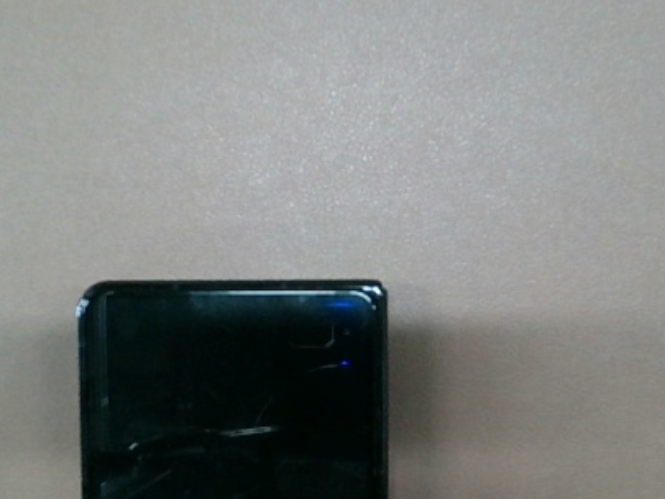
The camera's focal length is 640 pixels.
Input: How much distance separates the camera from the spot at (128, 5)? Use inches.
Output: 6.1 in
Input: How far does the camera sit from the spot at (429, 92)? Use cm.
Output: 15.3 cm
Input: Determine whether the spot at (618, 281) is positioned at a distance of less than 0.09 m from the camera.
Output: No
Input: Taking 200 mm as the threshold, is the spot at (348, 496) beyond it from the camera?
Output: No
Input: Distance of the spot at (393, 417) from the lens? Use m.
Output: 0.153 m
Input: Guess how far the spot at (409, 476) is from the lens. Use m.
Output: 0.153 m
